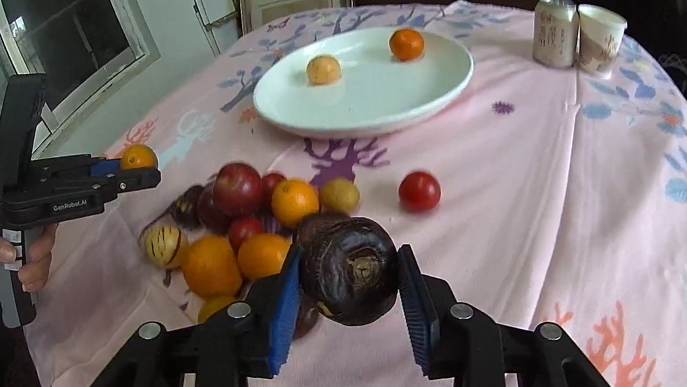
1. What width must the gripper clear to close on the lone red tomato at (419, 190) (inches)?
about 1.2 inches
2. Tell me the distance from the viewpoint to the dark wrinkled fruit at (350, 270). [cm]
about 10.4 centimeters
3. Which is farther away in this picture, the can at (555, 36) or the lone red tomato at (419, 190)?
the can
